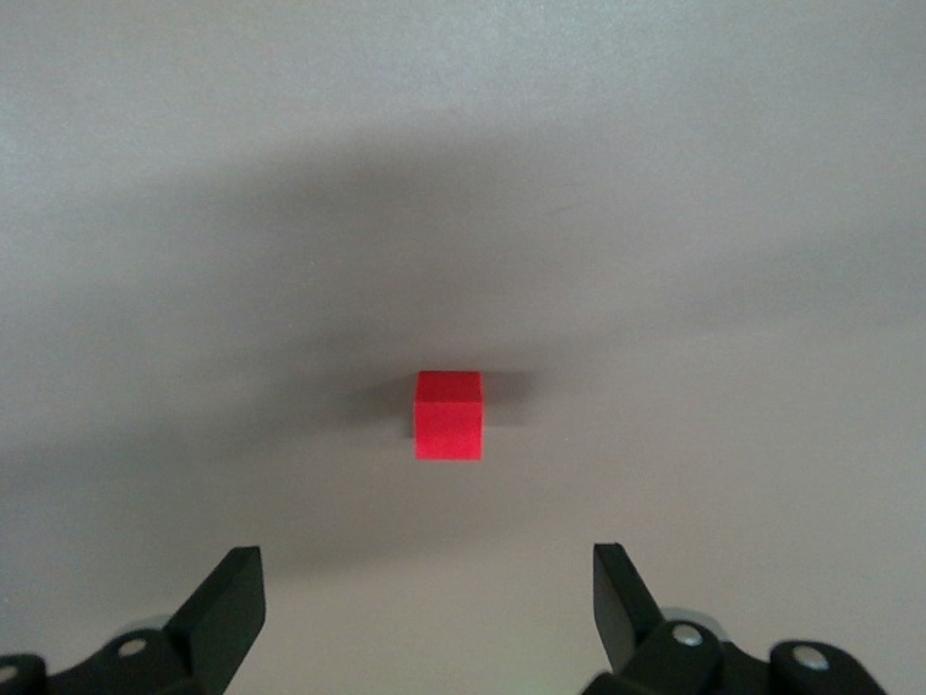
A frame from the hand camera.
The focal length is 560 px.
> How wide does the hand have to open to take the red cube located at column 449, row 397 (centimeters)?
I'd put it at 3.5 centimeters.
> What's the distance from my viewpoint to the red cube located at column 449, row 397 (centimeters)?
I'd estimate 28.7 centimeters.
